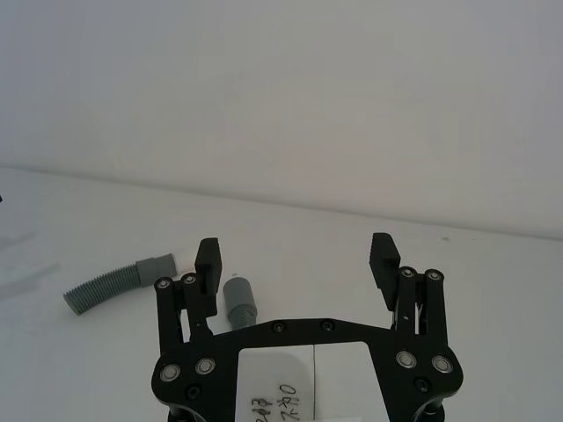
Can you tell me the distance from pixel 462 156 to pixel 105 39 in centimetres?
46.8

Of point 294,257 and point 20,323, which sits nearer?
point 20,323

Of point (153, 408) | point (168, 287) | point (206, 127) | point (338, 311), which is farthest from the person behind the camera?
point (206, 127)

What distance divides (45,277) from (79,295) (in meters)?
0.07

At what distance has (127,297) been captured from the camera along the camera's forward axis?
0.33 m

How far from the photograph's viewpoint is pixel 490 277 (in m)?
0.39

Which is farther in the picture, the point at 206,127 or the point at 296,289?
the point at 206,127

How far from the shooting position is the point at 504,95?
38.1 centimetres

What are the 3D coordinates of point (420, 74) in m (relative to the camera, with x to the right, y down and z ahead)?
(0.154, -0.153, 0.384)

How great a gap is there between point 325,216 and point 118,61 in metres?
0.34

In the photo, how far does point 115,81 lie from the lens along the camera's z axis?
45.4cm

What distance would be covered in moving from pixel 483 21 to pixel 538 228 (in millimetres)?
283

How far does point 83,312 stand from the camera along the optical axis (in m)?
0.32

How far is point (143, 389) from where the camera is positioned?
0.857 ft

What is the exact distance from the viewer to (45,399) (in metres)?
0.25

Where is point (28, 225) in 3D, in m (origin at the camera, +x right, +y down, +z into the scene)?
(-0.310, 0.018, 0.417)

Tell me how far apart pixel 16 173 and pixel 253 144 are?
1.220 feet

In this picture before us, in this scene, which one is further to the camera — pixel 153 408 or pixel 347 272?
pixel 347 272

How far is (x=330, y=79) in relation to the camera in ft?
1.32

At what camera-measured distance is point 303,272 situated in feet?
1.23

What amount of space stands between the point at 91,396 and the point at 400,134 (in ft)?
1.34

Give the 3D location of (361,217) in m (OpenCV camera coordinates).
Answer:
(0.108, 0.009, 0.474)

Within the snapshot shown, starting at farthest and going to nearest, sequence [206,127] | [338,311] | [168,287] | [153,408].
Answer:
[206,127]
[338,311]
[153,408]
[168,287]
